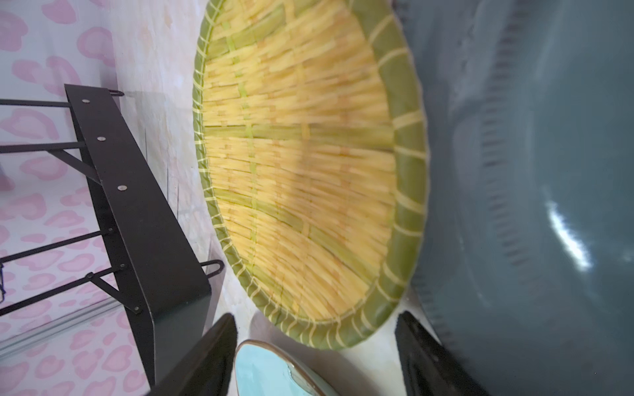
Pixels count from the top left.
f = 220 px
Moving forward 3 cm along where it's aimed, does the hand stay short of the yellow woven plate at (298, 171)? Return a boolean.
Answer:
True
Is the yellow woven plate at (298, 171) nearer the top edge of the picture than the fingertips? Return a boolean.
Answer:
True
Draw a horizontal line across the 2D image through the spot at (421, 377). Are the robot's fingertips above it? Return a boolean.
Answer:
True
